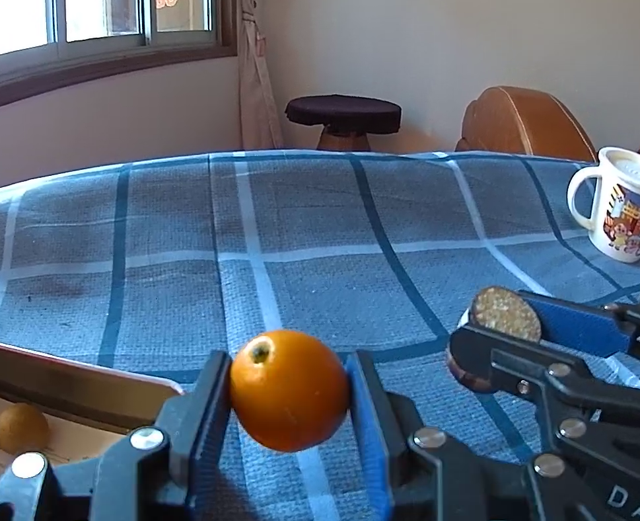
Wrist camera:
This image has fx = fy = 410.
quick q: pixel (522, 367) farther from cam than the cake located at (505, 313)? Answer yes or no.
No.
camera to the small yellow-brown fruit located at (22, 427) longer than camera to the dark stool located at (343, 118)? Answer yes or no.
No.
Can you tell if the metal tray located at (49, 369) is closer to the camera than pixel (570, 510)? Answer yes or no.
No.
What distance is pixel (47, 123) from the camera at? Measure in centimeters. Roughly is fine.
99
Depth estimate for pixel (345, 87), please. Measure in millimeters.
2283
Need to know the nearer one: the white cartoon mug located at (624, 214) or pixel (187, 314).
pixel (187, 314)
